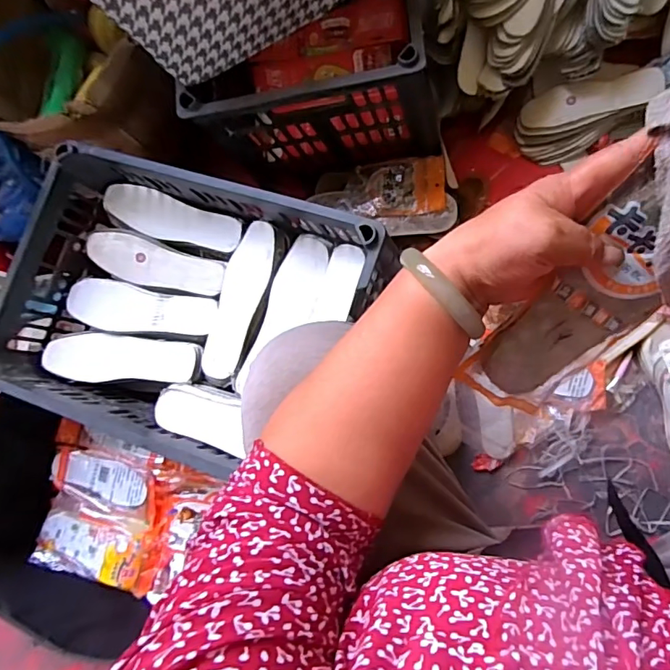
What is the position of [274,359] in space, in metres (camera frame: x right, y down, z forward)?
(-0.042, 0.019, 0.389)

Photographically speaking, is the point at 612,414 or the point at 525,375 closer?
the point at 525,375

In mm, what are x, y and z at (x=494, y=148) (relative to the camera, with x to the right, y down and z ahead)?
(288, -330, 829)

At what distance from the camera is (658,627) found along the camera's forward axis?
0.224m

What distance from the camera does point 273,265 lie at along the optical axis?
707 millimetres

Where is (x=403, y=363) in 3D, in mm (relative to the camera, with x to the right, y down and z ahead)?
(44, 17, 294)

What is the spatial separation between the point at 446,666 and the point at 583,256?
0.721 feet

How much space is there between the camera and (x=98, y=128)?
808 millimetres

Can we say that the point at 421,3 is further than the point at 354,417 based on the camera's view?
Yes

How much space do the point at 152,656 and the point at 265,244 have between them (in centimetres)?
55.2

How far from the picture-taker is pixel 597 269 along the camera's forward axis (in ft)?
0.926

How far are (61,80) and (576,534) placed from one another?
3.155 ft

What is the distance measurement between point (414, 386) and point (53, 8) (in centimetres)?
99.2

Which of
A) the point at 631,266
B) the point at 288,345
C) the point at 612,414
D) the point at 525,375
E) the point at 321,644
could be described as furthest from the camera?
the point at 612,414

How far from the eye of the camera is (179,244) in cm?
81.3

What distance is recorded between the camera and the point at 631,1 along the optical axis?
633mm

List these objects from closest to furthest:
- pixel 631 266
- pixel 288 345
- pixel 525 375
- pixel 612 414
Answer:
pixel 631 266
pixel 525 375
pixel 288 345
pixel 612 414

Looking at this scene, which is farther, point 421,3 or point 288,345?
point 421,3

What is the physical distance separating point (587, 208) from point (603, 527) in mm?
619

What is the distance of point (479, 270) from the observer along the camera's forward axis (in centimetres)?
27.9

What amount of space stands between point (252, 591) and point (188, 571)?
0.049 meters

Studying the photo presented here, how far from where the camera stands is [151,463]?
0.907m

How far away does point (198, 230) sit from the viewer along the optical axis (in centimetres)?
78.7
